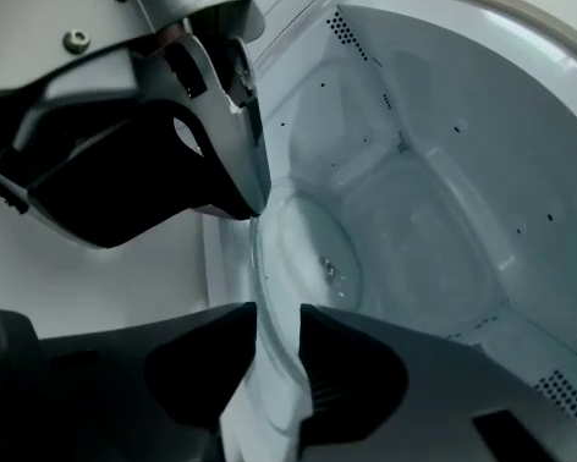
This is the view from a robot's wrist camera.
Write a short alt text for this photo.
A gripper with dark jaws reaches over a pale, smooth-walled basin with clusters of small holes.
I want to know how far the point near <322, 256> is from the camera.
approx. 23.7 centimeters
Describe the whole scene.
The view looks down into a large pale basin or tub with curved, glossy walls and groups of small dark holes. Dark gripper jaws enter from the bottom, and a grey and black mechanical part with a visible screw fills the upper left. The picture has a cool, bluish-grey tint.
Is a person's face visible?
No, there is no face in view.
Judging by depth only, is the point at <309, 285> nearer to the viewer than the point at <371, 136>?
yes
How far is the point at <410, 260> away from the point near <322, 256>?
approx. 14.4 centimeters
